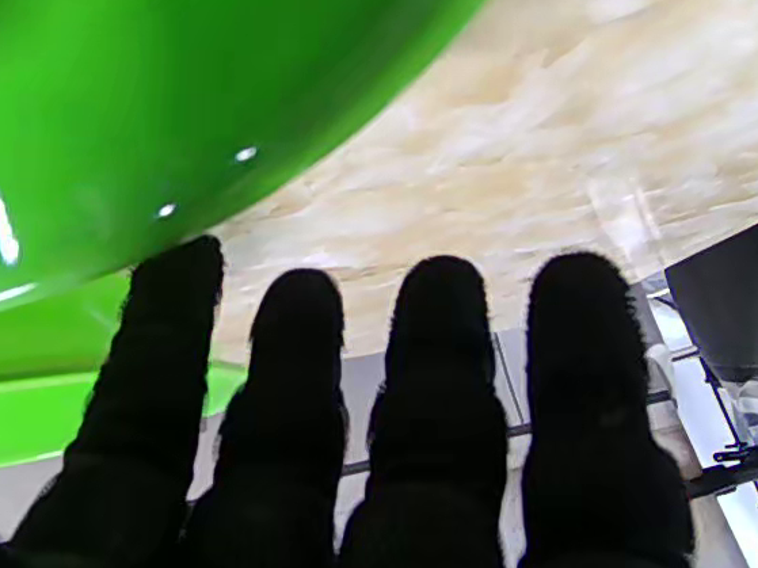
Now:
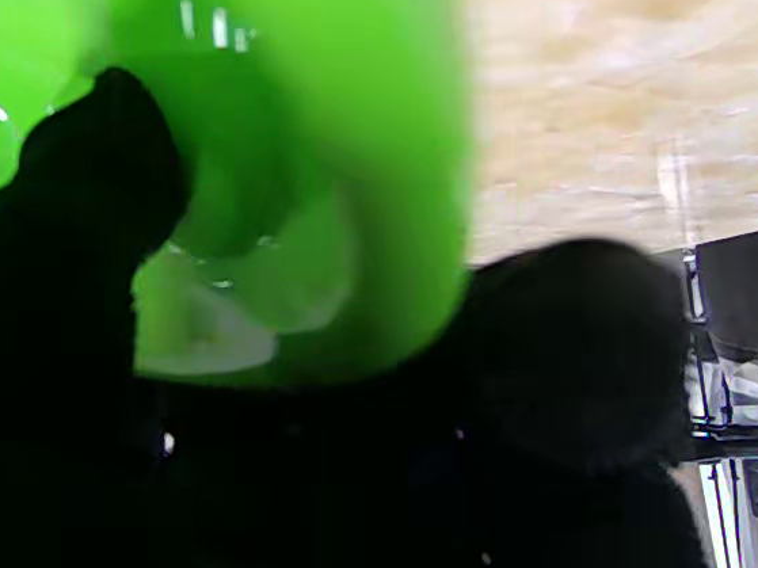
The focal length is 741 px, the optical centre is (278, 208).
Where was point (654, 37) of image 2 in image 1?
[495, 117]
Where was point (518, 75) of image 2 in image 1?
[394, 171]
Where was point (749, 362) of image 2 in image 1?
[750, 380]
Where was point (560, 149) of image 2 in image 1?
[466, 224]
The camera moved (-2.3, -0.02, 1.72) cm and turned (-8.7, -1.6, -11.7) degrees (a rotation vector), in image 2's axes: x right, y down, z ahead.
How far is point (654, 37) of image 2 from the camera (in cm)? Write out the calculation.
Same point in image 1: (495, 117)
Lens distortion: small
Corrected for the turn = (495, 117) rotated by (8.7, 1.6, 11.7) degrees = (550, 50)
Parallax in x = 550 − 654 = -104 px
Pixels from centre = 550 − 278 = 272 px
Depth = (focal length × move right − pixels from centre × move ahead) ÷ parallax = (741 × (-2.3) − 272 × 1.72) ÷ (-104) = (-1704.3 − 467.84) ÷ (-104) = -2172.14 ÷ (-104) = 20.9 cm
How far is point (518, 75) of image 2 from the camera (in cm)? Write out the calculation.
Same point in image 1: (394, 171)
Lens distortion: small
Corrected for the turn = (394, 171) rotated by (8.7, 1.6, 11.7) degrees = (434, 84)
Parallax in x = 434 − 518 = -84 px
Pixels from centre = 434 − 278 = 156 px
Depth = (focal length × move right − pixels from centre × move ahead) ÷ parallax = (741 × (-2.3) − 156 × 1.72) ÷ (-84) = (-1704.3 − 268.32) ÷ (-84) = -1972.62 ÷ (-84) = 23.5 cm
